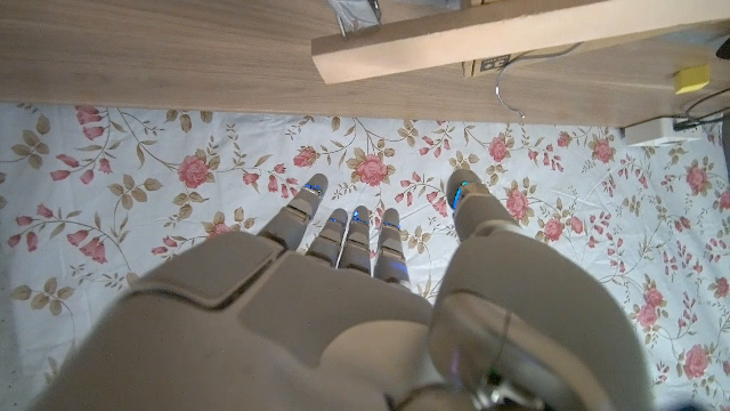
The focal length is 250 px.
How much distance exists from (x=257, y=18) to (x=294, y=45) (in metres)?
0.045

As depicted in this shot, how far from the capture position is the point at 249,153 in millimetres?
445

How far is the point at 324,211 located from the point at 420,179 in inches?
7.92

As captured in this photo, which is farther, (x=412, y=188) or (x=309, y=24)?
(x=412, y=188)

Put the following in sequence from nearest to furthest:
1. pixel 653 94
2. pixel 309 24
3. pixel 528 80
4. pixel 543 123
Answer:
pixel 309 24, pixel 528 80, pixel 653 94, pixel 543 123

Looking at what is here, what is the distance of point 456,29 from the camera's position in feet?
0.494

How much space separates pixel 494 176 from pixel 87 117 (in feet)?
2.380

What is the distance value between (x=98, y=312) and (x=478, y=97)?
689 mm

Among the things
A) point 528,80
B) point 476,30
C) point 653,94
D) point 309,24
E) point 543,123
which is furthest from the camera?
point 543,123

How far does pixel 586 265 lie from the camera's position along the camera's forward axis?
598mm

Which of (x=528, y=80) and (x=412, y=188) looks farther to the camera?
(x=412, y=188)

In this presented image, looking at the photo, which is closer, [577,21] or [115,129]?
[577,21]

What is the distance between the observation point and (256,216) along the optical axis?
1.472ft

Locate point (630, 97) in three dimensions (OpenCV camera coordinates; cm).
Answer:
(48.2, -19.9, 46.8)

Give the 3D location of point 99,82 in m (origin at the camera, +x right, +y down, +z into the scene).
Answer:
(-0.335, -0.151, 0.315)

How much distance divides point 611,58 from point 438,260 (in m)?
0.379

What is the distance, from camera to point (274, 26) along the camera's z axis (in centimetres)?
24.5

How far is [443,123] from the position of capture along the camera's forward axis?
528mm

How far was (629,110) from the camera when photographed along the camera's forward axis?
52.6cm

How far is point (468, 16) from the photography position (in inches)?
5.92

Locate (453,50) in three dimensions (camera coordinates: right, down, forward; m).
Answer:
(0.054, -0.098, 0.164)

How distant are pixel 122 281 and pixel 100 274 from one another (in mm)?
30

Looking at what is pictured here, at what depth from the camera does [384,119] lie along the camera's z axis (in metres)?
0.499
